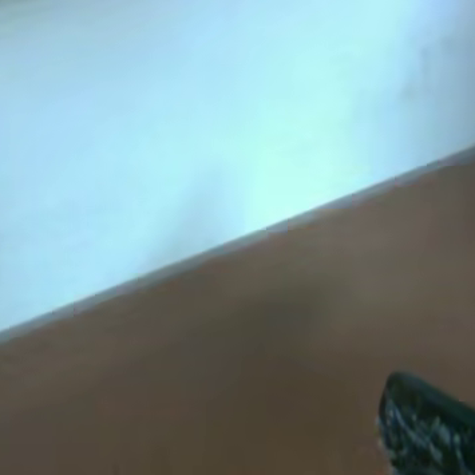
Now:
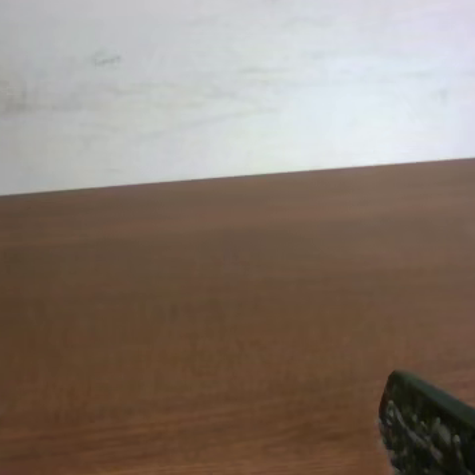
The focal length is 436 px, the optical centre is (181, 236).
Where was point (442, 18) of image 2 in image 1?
[282, 93]
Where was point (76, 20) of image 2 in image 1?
out of view
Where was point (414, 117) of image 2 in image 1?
[288, 178]
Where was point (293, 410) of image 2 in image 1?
out of view
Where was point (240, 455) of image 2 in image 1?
out of view
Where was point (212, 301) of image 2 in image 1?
[153, 448]
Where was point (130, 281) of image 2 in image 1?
[66, 450]
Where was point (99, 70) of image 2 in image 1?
out of view
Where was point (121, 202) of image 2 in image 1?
[36, 346]
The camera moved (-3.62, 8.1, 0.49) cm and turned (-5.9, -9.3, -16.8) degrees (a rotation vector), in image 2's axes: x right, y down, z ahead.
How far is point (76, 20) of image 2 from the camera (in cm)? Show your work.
Same point in image 1: out of view, so can't triangulate
Estimated depth ≈ 52.4 cm
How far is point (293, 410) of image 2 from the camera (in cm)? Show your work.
Same point in image 1: out of view, so can't triangulate
Estimated depth ≈ 28.8 cm
